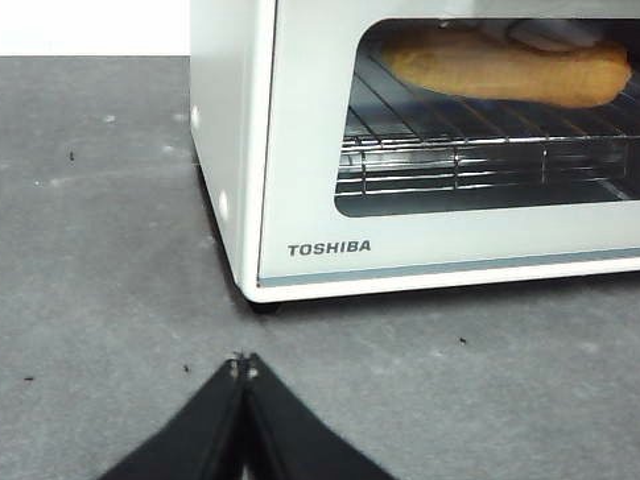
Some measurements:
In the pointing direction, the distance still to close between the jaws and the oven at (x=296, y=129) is 13.9 centimetres.
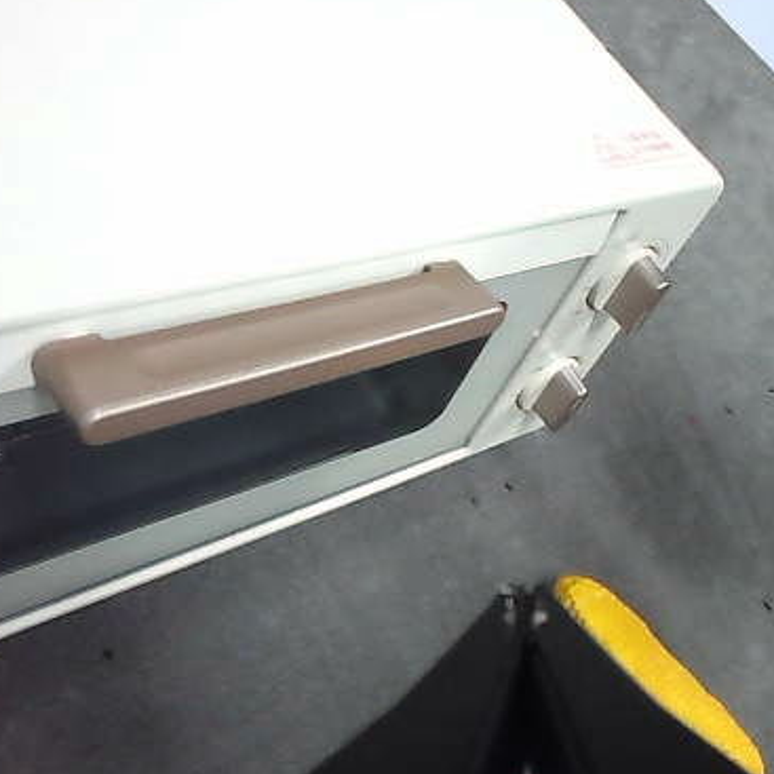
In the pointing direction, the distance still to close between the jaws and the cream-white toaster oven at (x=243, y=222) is 16.2 centimetres.
